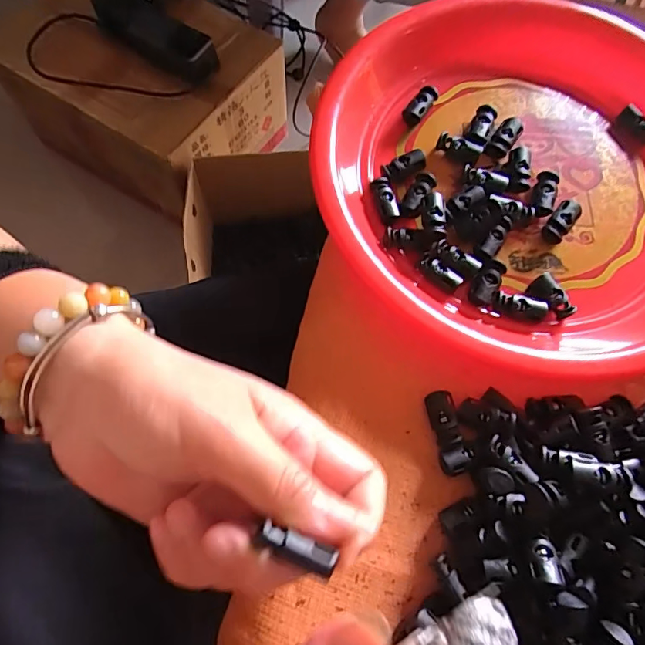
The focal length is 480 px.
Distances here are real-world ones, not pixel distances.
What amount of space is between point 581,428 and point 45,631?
11.01 inches

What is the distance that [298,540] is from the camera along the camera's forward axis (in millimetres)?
154

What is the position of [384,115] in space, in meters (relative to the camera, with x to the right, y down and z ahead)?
(0.040, -0.135, 0.315)

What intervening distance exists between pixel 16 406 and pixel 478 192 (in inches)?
10.12

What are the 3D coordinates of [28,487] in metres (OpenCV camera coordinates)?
(-0.151, 0.084, 0.248)

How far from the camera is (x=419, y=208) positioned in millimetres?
282

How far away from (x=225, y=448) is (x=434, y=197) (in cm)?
19.0

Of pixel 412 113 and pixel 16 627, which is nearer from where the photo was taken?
pixel 16 627

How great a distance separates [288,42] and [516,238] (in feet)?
2.812

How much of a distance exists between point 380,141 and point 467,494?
0.704ft

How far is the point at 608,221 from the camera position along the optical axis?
0.971 feet

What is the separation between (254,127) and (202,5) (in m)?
0.213

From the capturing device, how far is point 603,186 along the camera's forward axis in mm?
304

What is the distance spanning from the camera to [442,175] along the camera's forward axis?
0.977ft

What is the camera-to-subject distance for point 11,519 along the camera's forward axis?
24.1cm

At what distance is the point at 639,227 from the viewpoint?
29.7 cm

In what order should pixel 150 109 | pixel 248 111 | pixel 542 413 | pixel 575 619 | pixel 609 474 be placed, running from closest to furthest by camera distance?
pixel 575 619 → pixel 609 474 → pixel 542 413 → pixel 150 109 → pixel 248 111

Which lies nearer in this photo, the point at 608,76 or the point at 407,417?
the point at 407,417

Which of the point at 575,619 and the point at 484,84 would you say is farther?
the point at 484,84

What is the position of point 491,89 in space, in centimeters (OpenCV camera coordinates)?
(11.6, -15.9, 33.0)

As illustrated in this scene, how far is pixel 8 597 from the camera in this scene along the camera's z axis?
0.231 meters

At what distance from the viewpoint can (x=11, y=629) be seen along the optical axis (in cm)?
22.8

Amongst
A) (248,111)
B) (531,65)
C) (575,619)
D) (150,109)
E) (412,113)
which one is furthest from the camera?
(248,111)
